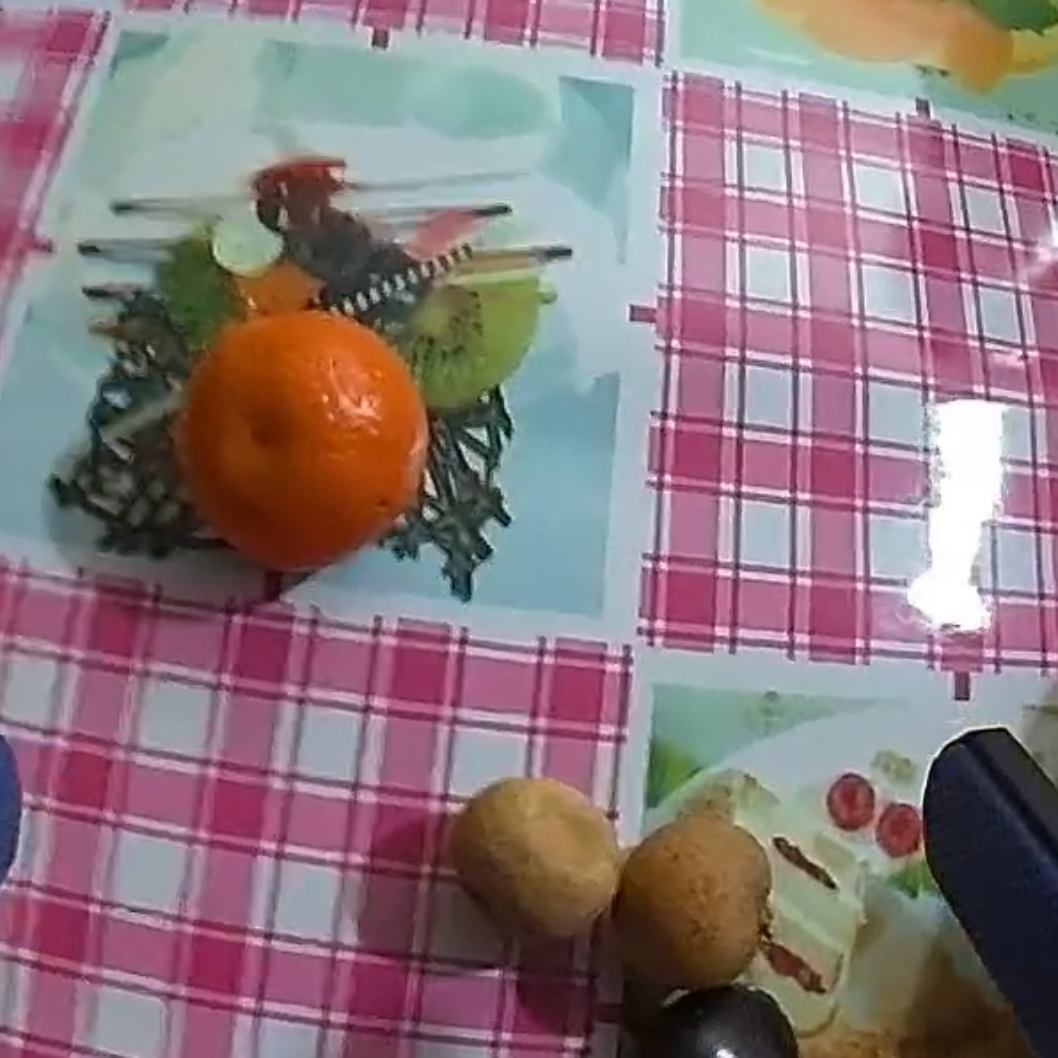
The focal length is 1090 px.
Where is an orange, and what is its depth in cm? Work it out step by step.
Pixel: (300, 419)
Opposite edges: (257, 314), (344, 557)
Apparent size = √((344 − 257)² + (557 − 314)²) = 258 px
Physical size ≈ 3.9 cm
Depth = focal length × physical size ÷ apparent size = 1090 × 3.9 ÷ 258 = 16.5 cm
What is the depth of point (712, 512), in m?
0.19
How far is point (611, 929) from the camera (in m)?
0.16
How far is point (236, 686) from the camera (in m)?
0.17
